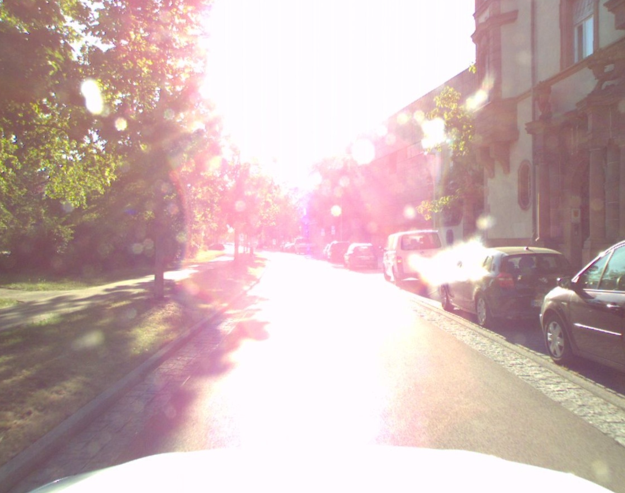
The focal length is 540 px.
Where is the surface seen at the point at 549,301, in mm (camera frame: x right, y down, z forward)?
(3026, 694, 6972)

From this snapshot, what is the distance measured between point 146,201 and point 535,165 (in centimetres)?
2843

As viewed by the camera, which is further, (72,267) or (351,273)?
(351,273)

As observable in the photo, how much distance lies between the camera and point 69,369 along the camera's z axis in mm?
5967

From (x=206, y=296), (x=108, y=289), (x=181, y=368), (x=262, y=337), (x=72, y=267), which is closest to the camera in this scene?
(x=181, y=368)

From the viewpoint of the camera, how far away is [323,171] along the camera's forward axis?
70.8 m

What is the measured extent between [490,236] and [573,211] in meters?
5.91

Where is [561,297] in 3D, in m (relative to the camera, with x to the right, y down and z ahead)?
(3.04, 0.61, 6.68)

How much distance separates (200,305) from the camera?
39.6ft

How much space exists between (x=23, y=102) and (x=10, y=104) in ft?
0.54

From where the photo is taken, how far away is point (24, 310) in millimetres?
10794

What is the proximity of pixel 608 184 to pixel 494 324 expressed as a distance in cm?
768

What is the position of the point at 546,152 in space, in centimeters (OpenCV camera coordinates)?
(748, -298, 1738)

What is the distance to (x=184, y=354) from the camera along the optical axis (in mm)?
7431

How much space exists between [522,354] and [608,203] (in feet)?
32.3

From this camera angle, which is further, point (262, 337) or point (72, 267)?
point (72, 267)

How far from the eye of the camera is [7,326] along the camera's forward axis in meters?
8.63

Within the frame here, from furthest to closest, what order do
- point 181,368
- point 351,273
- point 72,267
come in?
point 351,273
point 72,267
point 181,368

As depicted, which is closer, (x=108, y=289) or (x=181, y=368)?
(x=181, y=368)

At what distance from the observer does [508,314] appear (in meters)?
9.25

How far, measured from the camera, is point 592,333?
6.02 m

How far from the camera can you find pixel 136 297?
13.3 metres

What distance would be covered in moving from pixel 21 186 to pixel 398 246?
1467 centimetres
